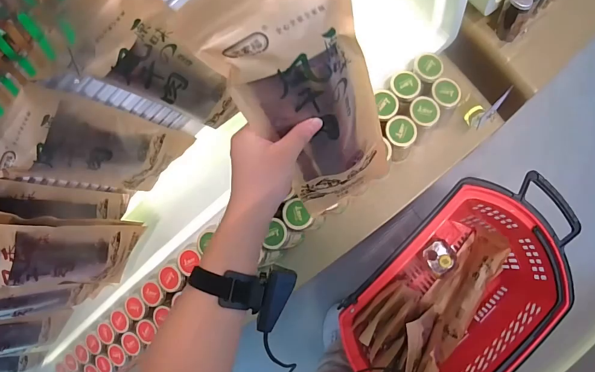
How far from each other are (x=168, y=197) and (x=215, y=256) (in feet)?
1.43

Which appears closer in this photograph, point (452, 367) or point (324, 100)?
point (324, 100)

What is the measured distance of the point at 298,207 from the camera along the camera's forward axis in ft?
2.02

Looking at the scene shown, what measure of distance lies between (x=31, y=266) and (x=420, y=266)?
3.143ft

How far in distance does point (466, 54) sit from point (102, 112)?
721 mm

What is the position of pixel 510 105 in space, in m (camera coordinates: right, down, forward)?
(0.485, -0.193, 0.735)

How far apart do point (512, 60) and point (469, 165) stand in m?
0.43

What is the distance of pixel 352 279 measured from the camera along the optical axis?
110.7 centimetres

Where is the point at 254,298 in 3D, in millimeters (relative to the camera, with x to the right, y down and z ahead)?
(-43, 115, 366)

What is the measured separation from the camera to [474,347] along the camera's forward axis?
2.628 ft

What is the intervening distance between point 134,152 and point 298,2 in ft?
1.21

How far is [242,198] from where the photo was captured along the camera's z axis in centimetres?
36.4

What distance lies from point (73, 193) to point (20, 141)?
21.2 centimetres

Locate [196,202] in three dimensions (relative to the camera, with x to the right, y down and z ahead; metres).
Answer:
(-0.205, 0.032, 0.736)

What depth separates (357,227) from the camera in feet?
2.52

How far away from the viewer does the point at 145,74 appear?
381mm

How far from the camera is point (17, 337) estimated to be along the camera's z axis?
0.55 metres

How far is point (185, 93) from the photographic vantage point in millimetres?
467

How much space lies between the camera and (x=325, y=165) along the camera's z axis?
0.46 m
